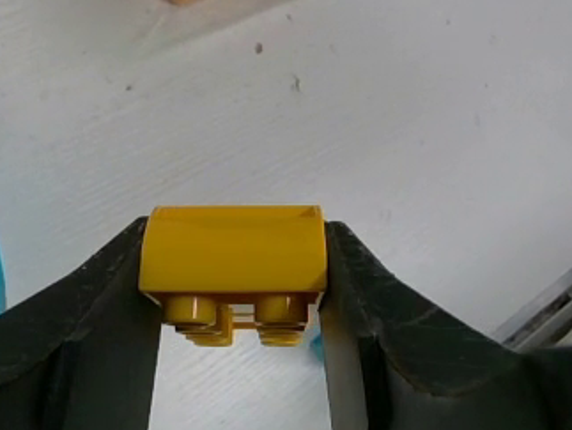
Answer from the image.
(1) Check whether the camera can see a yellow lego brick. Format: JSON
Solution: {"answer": true}
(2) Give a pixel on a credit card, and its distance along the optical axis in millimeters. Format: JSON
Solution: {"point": null, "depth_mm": null}
